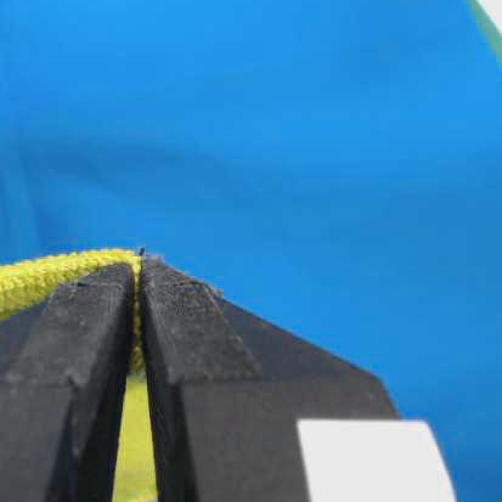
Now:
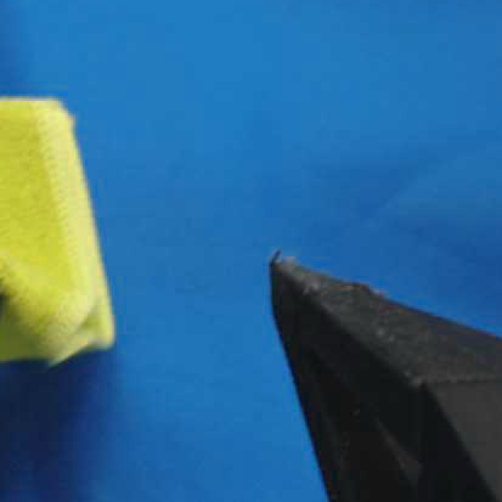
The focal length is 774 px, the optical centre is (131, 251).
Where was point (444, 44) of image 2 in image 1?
[433, 272]
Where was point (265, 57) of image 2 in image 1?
[282, 304]
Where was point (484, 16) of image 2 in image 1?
[466, 241]
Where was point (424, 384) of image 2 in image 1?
on the gripper
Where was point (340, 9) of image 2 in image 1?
[341, 250]
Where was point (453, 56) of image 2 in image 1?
[443, 283]
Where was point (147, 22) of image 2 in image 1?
hidden
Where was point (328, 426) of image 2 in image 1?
on the gripper
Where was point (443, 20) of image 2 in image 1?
[430, 249]
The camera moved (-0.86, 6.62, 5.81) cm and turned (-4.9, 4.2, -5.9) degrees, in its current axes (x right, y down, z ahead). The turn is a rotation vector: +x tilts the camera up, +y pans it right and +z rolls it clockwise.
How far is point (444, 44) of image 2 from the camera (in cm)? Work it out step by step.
Same point in image 1: (433, 272)
Lens distortion: small
Without the rotation = (433, 272) rotated by (4.9, -4.2, 5.9) degrees = (369, 233)
Shift in y = 233 - 44 = 189 px
Pixels from centre = 233 - 251 = -18 px
Depth = (focal length × move down - pixels from centre × move ahead) / shift = (774 × 6.62 - (-18) × 5.81) / 189 = (5123.88 - (-104.58)) / 189 = 5228.46 / 189 = 27.7 cm
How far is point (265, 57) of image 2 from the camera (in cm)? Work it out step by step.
Same point in image 1: (282, 304)
Lens distortion: small
Without the rotation = (282, 304) rotated by (4.9, -4.2, 5.9) degrees = (221, 250)
Shift in y = 250 - 57 = 193 px
Pixels from centre = 250 - 251 = -1 px
Depth = (focal length × move down - pixels from centre × move ahead) / shift = (774 × 6.62 - (-1) × 5.81) / 193 = (5123.88 - (-5.81)) / 193 = 5129.69 / 193 = 26.6 cm
